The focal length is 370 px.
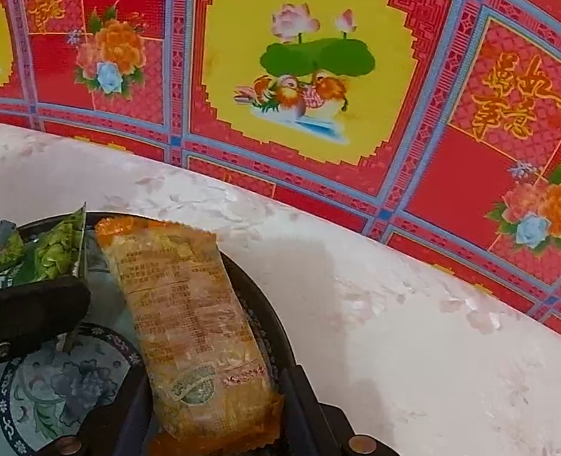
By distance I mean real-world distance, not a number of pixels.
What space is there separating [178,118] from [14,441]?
208 mm

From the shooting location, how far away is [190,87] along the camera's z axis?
0.697ft

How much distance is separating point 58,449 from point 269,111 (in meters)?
0.20

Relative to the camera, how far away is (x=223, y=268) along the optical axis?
5.54 inches

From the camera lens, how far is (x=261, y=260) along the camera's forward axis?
19.0 cm

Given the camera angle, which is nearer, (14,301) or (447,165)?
(14,301)

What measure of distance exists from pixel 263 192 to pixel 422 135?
0.11m

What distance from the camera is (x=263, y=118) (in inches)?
8.41

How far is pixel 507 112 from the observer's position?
6.30 inches

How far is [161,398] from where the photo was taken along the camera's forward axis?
97mm

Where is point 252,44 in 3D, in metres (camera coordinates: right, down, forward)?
(-0.012, -0.102, 0.185)

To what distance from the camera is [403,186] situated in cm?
21.1

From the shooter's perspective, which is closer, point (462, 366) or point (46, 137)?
point (462, 366)

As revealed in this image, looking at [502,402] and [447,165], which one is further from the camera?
[447,165]

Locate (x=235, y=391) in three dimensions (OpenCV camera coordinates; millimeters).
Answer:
(-13, 48, 101)

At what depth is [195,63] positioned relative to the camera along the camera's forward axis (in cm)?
20.1

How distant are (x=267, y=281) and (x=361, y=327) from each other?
5.2 cm
